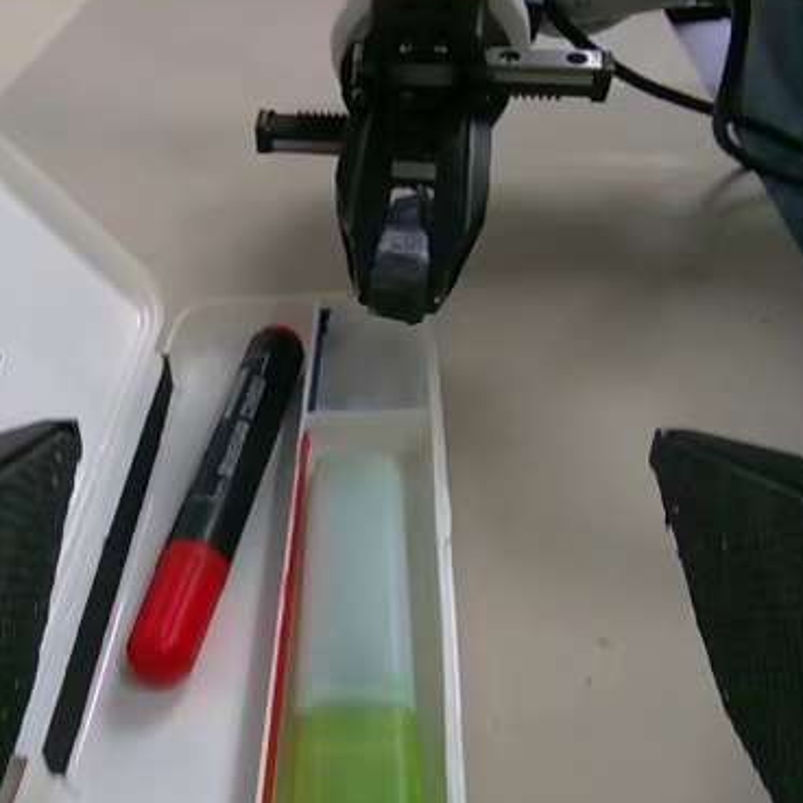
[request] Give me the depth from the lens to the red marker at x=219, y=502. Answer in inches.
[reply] The red marker at x=219, y=502 has a depth from the camera of 8.8 inches.
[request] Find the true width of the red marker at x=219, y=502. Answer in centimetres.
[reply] Side to side, the width of the red marker at x=219, y=502 is about 1.7 centimetres.
